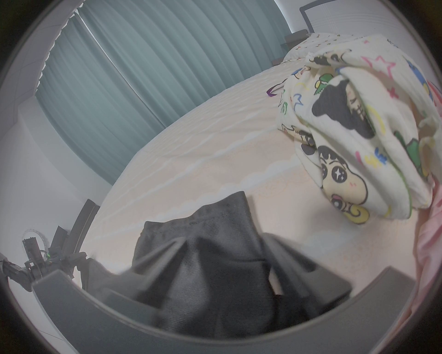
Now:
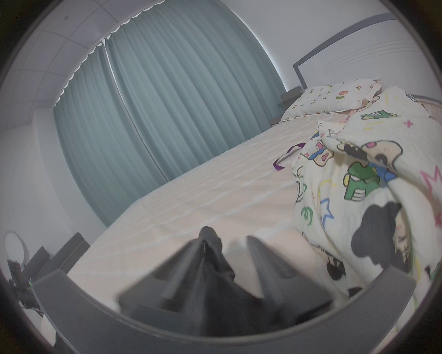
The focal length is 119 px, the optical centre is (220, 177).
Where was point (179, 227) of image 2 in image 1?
[182, 150]
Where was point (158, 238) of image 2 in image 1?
[163, 164]
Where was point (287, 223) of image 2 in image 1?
[272, 126]
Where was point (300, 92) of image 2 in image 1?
[306, 36]
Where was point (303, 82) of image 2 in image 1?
[310, 26]
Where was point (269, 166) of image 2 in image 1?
[263, 95]
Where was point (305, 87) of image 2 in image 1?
[312, 31]
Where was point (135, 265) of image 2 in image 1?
[145, 189]
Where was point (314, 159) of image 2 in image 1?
[295, 74]
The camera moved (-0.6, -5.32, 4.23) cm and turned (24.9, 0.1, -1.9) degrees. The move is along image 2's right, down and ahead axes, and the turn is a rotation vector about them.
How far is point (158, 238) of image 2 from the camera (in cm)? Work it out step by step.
Same point in image 1: (163, 164)
Lens distortion: too large to triangulate
Estimated depth ≈ 23.7 cm
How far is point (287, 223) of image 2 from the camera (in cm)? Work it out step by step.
Same point in image 1: (272, 126)
Lens distortion: too large to triangulate
Estimated depth ≈ 12.7 cm
